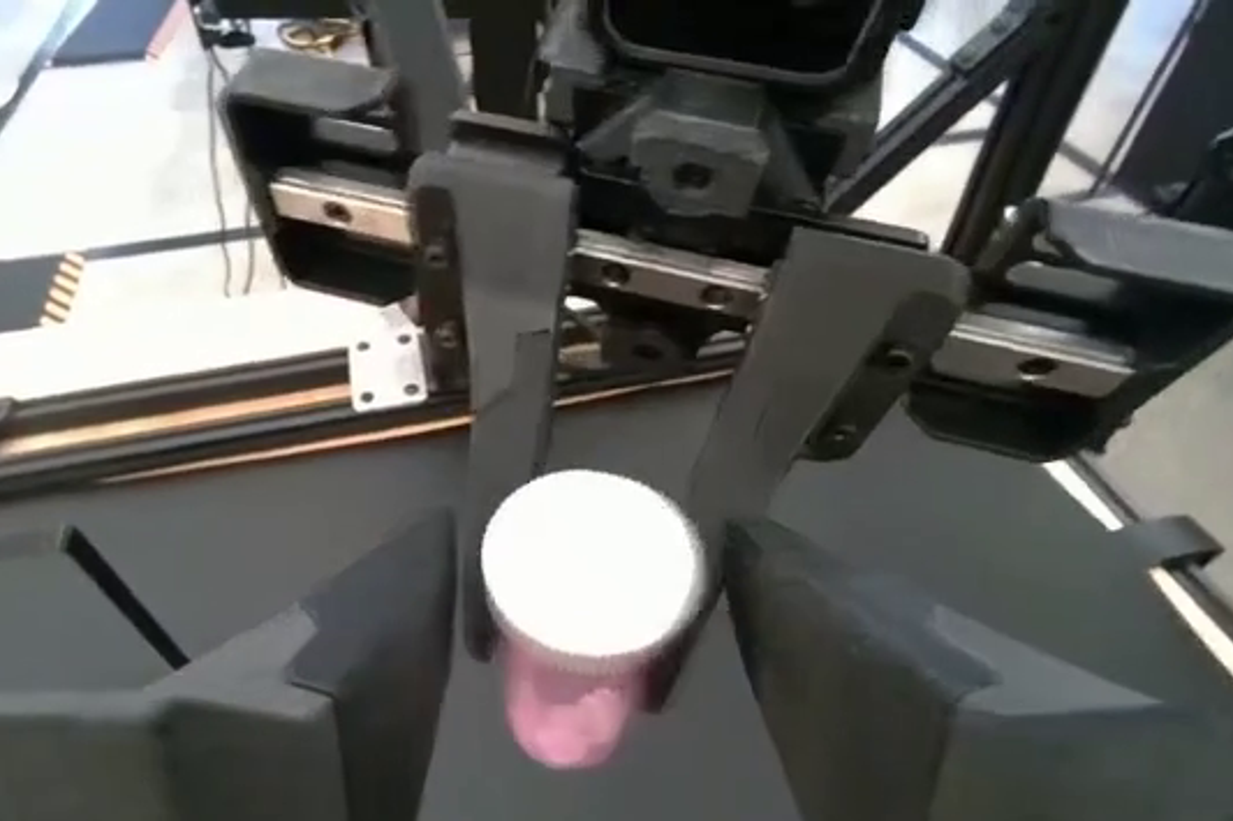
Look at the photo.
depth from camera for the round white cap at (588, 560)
9.4 centimetres.
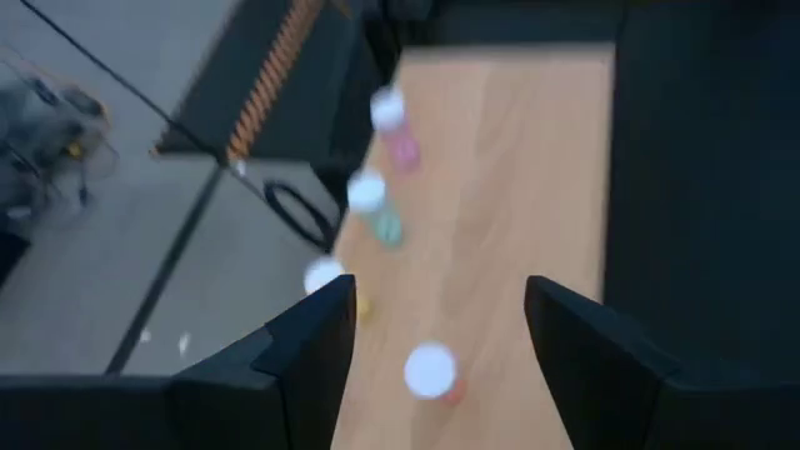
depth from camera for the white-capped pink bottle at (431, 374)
20.8 centimetres.
